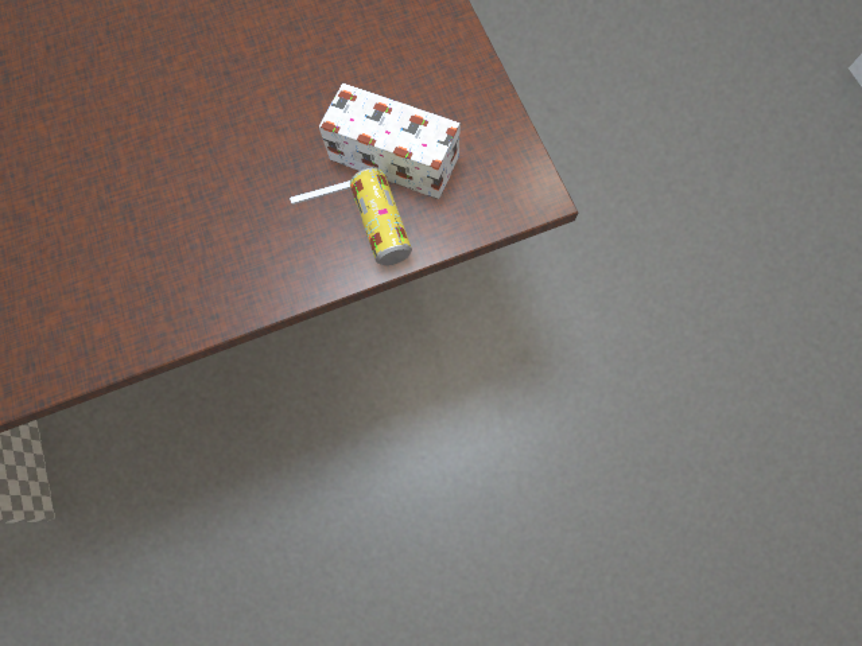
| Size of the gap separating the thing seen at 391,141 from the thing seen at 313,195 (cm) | 0.8 |
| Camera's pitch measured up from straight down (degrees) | 17 |
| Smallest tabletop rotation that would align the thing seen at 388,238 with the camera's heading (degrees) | 14 |
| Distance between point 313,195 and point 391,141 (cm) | 15.0 |
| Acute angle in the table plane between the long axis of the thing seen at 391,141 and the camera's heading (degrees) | 62 |
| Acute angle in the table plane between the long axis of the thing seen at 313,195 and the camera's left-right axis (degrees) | 17 |
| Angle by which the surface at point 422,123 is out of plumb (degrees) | 90 |
